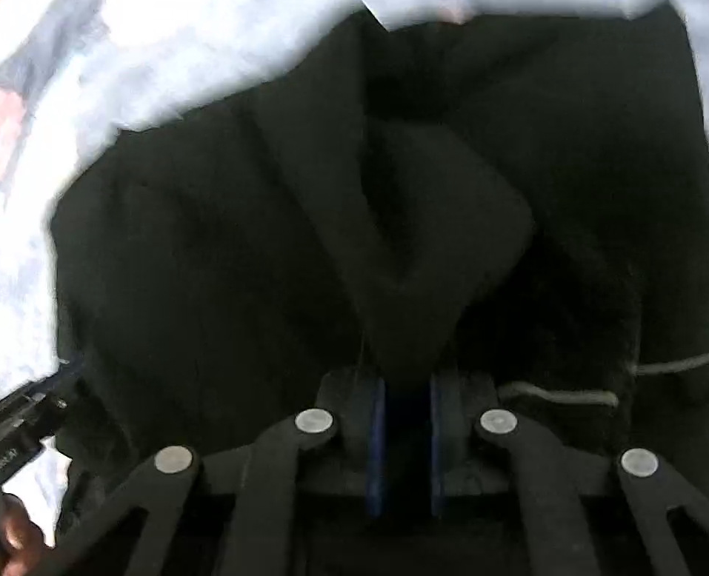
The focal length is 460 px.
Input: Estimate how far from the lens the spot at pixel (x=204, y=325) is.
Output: 0.146 m.
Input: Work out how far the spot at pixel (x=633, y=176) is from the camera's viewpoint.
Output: Looks like 0.112 m.
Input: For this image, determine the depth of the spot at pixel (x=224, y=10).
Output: About 0.320 m from the camera.
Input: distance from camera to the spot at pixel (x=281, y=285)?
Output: Roughly 0.140 m.
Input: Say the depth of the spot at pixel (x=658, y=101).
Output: I'd estimate 0.109 m.
